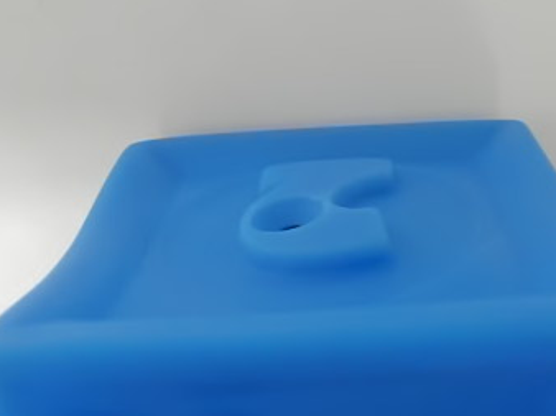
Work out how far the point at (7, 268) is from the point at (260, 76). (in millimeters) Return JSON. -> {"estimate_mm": 47}
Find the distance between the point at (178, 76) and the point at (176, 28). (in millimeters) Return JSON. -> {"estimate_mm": 6}
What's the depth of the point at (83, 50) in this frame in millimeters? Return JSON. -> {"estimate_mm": 113}
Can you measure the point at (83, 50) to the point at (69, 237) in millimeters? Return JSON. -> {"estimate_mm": 28}
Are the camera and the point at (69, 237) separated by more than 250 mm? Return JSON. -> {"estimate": false}
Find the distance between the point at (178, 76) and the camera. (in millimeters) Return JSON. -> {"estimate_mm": 113}
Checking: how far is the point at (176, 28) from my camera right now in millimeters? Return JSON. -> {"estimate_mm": 111}
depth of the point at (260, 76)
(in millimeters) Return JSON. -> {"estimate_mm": 112}
